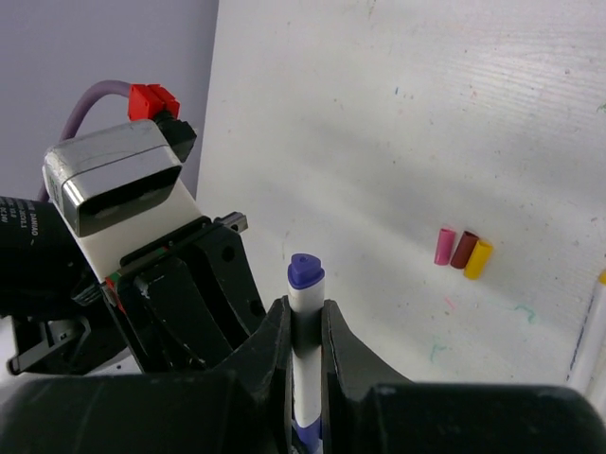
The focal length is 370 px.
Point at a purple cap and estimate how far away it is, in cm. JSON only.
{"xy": [306, 271], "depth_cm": 12.7}
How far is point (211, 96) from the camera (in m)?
0.592
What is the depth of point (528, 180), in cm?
26.5
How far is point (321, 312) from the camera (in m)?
0.129
